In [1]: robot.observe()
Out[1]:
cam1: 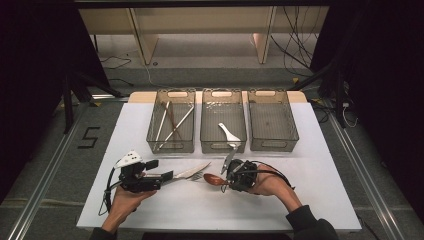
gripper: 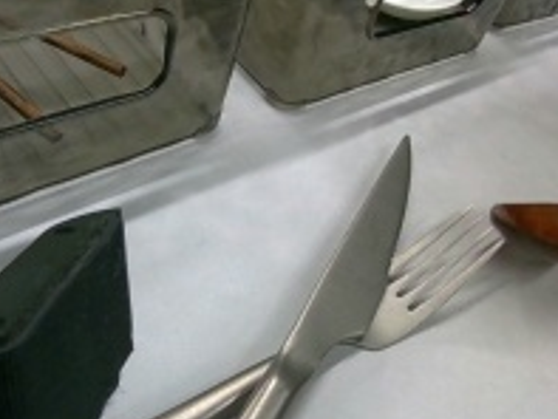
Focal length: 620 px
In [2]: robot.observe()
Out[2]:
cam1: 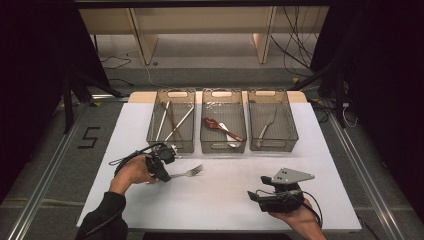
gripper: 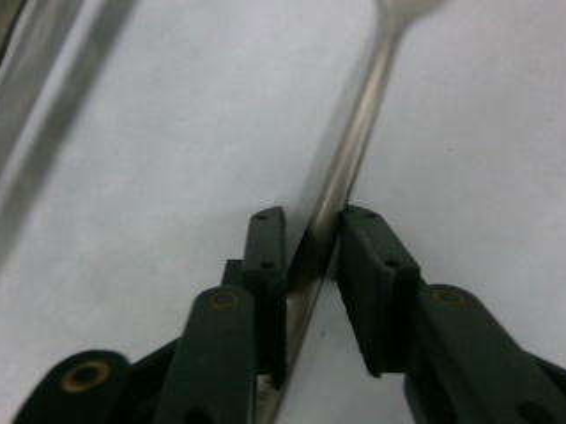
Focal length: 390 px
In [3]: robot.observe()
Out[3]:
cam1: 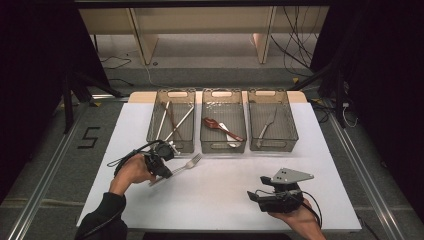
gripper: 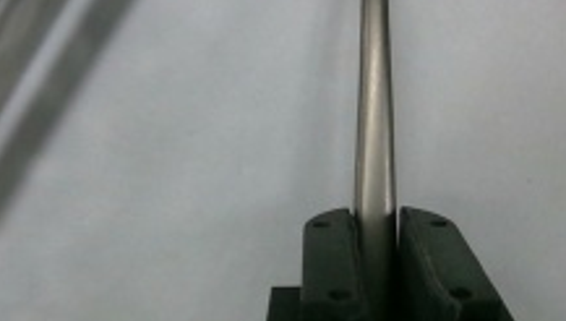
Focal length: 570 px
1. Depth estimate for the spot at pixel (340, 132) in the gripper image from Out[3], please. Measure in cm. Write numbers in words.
Twelve centimetres.
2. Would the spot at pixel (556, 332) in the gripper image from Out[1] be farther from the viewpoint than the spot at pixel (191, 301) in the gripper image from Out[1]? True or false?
True.
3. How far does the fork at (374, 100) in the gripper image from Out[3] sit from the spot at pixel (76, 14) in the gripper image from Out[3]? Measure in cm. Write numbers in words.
Six centimetres.
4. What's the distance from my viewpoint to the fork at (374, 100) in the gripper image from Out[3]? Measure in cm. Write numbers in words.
Eleven centimetres.
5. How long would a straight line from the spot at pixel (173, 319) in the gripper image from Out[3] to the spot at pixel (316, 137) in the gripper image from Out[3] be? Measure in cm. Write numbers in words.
Five centimetres.
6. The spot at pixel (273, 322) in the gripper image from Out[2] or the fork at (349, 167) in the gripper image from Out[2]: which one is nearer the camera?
The spot at pixel (273, 322) in the gripper image from Out[2].
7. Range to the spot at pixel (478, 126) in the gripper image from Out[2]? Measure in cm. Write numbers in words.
Ten centimetres.
